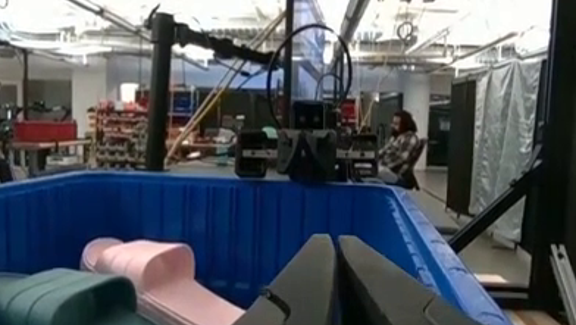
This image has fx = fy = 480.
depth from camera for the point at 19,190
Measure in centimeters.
about 51.1 centimeters
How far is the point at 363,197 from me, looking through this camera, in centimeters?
about 57.4 centimeters
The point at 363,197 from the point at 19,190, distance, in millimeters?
about 385 millimeters
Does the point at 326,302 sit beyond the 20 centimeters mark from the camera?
nope
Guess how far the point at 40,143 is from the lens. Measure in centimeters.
about 430.6 centimeters
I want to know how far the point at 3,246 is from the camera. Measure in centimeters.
about 48.5 centimeters
